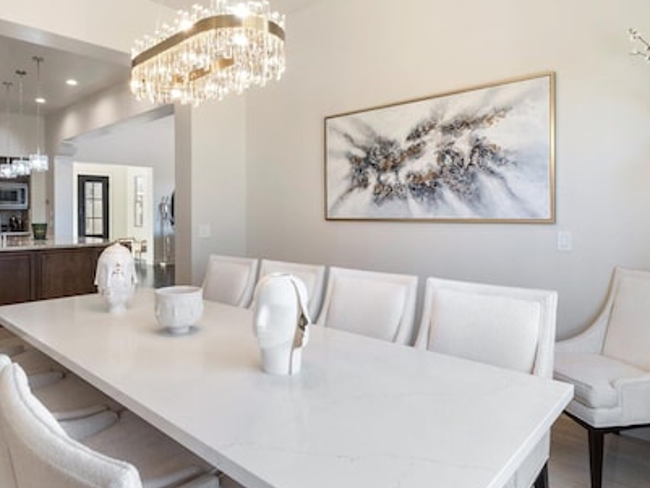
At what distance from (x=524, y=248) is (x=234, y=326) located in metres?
1.91

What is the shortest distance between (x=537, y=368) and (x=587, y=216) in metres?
1.37

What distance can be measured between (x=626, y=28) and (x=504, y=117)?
720mm

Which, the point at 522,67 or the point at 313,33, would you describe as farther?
the point at 313,33

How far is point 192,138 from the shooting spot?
4145mm

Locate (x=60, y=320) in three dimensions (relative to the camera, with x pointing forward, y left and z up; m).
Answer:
(2.11, 1.28, -0.37)

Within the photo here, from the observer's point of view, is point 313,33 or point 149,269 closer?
point 313,33

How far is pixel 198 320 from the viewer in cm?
203

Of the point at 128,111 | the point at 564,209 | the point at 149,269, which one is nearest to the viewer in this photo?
the point at 564,209

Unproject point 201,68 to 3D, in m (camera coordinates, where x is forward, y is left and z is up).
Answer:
(2.38, 0.67, 0.95)

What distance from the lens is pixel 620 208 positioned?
2.72 m

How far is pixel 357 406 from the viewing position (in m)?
1.28

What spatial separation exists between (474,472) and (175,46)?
2.09m

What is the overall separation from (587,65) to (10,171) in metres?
6.74

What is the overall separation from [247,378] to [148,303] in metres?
1.36

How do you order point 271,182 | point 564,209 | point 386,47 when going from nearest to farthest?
point 564,209
point 386,47
point 271,182

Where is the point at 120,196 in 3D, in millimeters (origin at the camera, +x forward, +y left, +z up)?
(11008, 5144, 1184)

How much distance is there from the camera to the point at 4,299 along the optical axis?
4.53 metres

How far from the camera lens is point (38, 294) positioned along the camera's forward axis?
4.77 meters

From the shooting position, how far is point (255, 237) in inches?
178

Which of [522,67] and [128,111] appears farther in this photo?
[128,111]

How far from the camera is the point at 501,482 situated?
3.19 feet

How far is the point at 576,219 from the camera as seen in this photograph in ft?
9.34
